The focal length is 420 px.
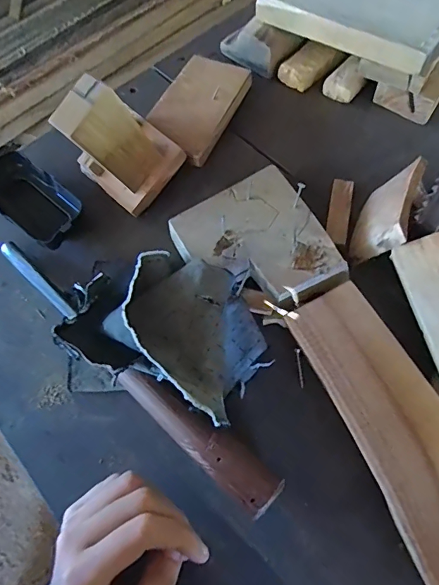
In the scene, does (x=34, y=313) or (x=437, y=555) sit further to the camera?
(x=34, y=313)

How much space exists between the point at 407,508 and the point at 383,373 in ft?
0.265

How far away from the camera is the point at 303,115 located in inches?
16.83

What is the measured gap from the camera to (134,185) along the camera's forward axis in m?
0.360

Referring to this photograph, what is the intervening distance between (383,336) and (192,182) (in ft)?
0.728

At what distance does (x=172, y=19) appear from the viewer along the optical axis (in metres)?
1.218

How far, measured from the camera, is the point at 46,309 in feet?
1.147

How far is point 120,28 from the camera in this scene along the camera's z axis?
1.149 meters

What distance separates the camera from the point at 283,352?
315 millimetres

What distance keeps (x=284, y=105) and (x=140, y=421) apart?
0.339 metres

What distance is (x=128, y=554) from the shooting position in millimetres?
211

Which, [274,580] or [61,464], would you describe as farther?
[61,464]

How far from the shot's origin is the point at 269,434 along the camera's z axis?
0.301 meters

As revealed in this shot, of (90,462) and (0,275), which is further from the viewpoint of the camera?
(0,275)

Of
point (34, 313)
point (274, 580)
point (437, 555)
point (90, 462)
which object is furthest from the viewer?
point (34, 313)

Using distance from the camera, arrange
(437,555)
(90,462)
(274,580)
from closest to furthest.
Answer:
(437,555) → (274,580) → (90,462)

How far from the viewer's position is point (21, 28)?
105.9cm

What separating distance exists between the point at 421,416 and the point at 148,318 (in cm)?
19.2

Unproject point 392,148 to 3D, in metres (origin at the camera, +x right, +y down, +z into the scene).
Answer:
(0.165, -0.137, 0.399)

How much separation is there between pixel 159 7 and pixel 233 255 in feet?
3.874

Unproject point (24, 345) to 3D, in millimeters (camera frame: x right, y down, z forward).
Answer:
(-158, 43, 338)

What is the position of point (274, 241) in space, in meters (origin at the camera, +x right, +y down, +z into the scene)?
(0.043, -0.040, 0.324)

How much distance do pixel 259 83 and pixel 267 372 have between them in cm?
30.8
